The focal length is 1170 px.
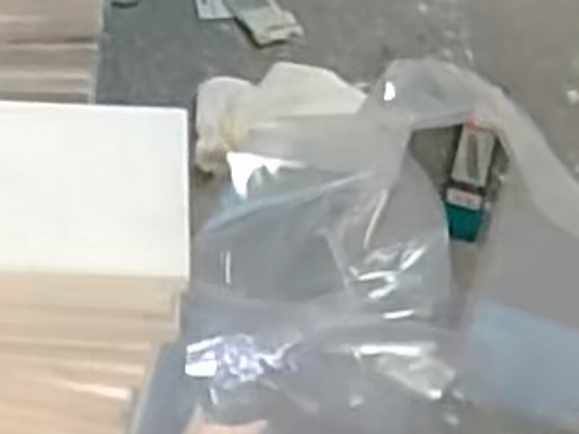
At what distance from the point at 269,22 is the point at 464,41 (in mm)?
124

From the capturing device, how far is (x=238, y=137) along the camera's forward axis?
618 millimetres

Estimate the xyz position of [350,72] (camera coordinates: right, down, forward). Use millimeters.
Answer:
(36, -87, 718)

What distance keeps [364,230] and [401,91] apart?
81mm

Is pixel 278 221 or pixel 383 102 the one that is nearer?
pixel 278 221

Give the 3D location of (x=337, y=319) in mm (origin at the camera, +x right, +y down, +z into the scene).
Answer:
(24, 51, 590)

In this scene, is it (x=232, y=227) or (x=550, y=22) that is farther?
(x=550, y=22)

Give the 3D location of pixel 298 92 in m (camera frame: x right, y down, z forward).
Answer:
(0.005, -0.072, 0.683)

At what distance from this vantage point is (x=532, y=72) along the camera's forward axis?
0.74m

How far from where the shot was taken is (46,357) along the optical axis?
0.39m

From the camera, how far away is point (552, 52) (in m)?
0.76

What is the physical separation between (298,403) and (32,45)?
8.73 inches

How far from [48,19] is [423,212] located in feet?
0.74

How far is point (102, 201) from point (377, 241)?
0.27 meters

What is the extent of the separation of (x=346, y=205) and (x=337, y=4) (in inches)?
7.66

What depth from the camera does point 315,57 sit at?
0.72 metres

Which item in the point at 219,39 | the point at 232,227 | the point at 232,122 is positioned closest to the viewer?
the point at 232,227

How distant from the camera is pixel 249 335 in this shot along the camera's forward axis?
21.92 inches

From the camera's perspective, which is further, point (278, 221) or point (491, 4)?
point (491, 4)

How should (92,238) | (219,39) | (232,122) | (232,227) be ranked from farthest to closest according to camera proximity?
1. (219,39)
2. (232,122)
3. (232,227)
4. (92,238)

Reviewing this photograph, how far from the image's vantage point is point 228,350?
1.787ft

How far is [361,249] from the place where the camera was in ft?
2.03

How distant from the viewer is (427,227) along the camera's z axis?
2.104 feet
